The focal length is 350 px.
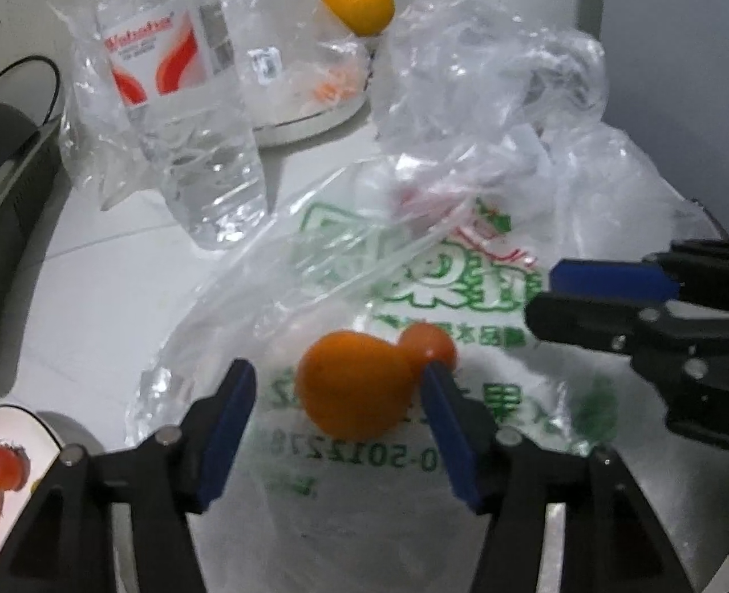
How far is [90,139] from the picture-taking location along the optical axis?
20.6cm

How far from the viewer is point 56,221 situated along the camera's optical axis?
0.862 feet

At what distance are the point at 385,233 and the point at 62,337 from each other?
0.227 meters

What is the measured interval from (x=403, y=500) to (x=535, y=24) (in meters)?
0.242

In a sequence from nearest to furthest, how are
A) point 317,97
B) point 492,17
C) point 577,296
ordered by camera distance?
point 577,296, point 492,17, point 317,97

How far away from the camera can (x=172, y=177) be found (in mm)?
167

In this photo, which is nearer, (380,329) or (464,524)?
(464,524)

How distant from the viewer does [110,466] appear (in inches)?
2.34

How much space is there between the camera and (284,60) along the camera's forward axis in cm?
23.8

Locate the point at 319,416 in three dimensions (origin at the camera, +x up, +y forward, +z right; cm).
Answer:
(-4.4, 12.2, -1.6)

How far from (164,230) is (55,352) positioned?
0.126 metres

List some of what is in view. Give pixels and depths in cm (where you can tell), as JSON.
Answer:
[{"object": "small red tomato", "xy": [430, 345], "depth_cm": 13.9}, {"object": "bag amid crumpled clear bags", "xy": [486, 72]}, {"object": "water bottle", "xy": [178, 101]}, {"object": "orange", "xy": [352, 386], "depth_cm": 11.6}, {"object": "printed plastic bag", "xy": [429, 278], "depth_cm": 19.0}]

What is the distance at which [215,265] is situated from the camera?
0.207 metres

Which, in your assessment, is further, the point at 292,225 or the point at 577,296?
the point at 292,225

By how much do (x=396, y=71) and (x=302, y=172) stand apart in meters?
0.129

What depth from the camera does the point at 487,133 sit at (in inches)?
6.01

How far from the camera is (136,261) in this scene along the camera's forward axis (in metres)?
0.215

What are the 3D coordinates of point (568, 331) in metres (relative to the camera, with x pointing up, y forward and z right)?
(-0.012, 0.105, 0.070)
